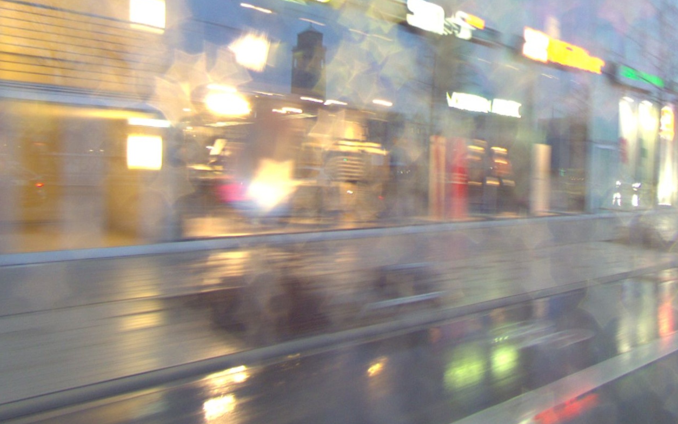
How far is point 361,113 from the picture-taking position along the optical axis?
36.4 meters

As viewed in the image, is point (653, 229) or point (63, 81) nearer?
point (63, 81)

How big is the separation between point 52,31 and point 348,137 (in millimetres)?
68266

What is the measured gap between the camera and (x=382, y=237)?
10.9 meters

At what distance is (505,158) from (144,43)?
1020cm

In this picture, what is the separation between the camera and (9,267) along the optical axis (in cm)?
741

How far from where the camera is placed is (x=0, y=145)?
7.30 m

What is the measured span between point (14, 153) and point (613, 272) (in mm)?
8952

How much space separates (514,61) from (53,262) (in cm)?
1170

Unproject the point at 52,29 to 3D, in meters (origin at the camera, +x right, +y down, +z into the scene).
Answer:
(-3.98, -2.44, 7.43)

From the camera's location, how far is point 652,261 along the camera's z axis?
9.56 m

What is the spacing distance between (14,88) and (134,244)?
105 inches

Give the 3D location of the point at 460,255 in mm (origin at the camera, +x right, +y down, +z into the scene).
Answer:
(2119, 718, 9315)

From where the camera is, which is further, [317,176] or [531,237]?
[317,176]

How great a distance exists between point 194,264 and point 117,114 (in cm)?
247

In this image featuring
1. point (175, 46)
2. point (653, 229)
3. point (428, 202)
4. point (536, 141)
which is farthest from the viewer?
point (428, 202)

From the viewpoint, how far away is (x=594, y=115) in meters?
16.4

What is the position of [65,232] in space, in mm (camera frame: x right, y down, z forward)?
(-3912, 277, 7842)

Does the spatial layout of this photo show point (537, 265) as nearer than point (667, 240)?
Yes

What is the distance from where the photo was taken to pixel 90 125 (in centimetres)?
793

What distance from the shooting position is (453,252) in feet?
31.5

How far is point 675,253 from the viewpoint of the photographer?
10.3 metres

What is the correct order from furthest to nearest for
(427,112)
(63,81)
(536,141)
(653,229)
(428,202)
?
(428,202) → (427,112) → (536,141) → (653,229) → (63,81)
